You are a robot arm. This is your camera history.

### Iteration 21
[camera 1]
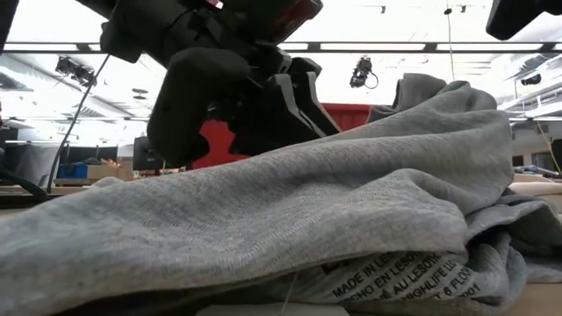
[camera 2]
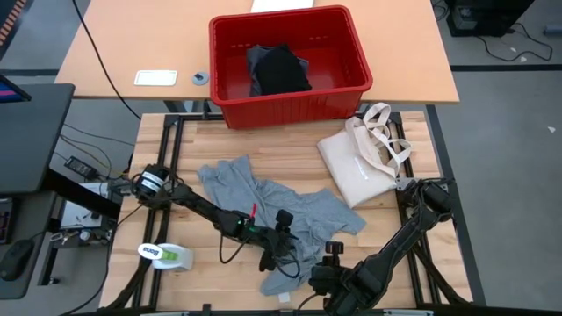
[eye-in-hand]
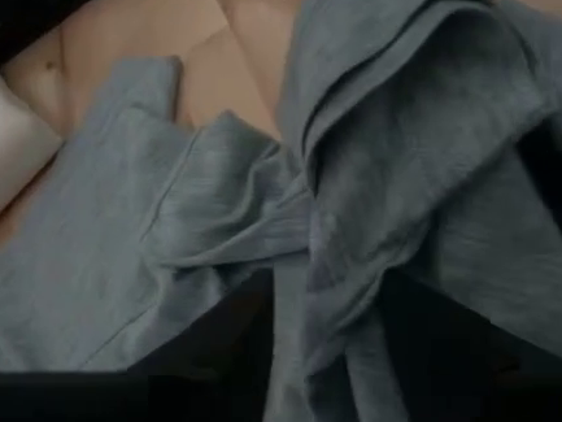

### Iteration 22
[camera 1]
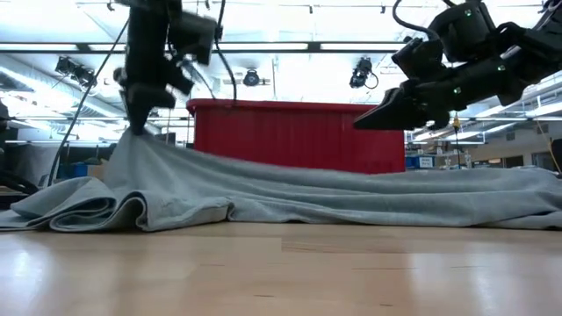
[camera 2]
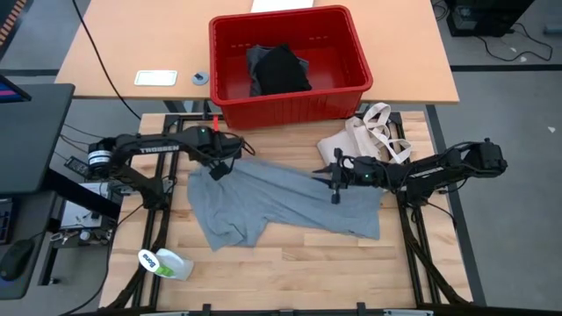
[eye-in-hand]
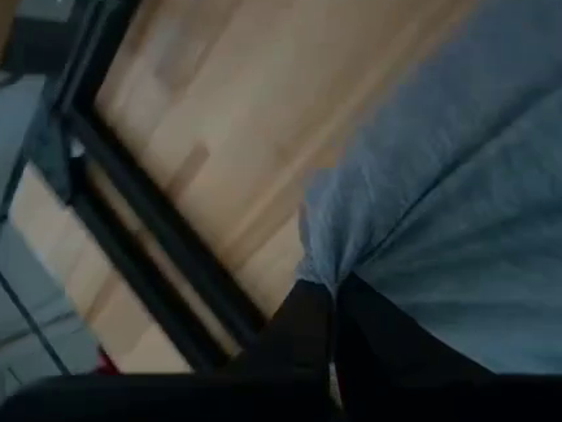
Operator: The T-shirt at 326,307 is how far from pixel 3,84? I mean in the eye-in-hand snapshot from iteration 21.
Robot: Roughly 33.0 cm in a straight line.
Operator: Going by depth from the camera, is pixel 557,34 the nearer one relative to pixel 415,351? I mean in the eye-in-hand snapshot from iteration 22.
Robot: No
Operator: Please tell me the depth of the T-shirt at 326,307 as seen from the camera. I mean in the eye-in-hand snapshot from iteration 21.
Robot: The camera is 10.9 cm from the T-shirt at 326,307.
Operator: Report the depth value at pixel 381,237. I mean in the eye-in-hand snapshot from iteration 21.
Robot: Pixel 381,237 sits about 10.7 cm away.
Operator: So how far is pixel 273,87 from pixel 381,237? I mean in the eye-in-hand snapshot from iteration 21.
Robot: Around 14.9 cm, point to point.
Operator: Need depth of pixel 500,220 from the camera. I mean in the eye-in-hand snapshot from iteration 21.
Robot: Around 10.5 cm.
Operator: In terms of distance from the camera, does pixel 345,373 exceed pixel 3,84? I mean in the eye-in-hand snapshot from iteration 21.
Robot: No
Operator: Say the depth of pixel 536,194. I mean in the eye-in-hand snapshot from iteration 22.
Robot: Approximately 19.1 cm.
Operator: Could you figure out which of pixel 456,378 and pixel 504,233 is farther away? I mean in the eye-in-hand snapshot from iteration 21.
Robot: The farther one is pixel 504,233.
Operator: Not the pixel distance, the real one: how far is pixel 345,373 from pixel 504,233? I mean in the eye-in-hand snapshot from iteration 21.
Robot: Best guess: 5.7 cm.
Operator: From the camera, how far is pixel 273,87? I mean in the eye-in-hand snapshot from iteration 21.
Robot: Roughly 23.3 cm from the viewpoint.
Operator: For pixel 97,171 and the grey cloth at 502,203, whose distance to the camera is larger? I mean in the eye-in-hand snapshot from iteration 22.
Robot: Pixel 97,171 is the farther one.
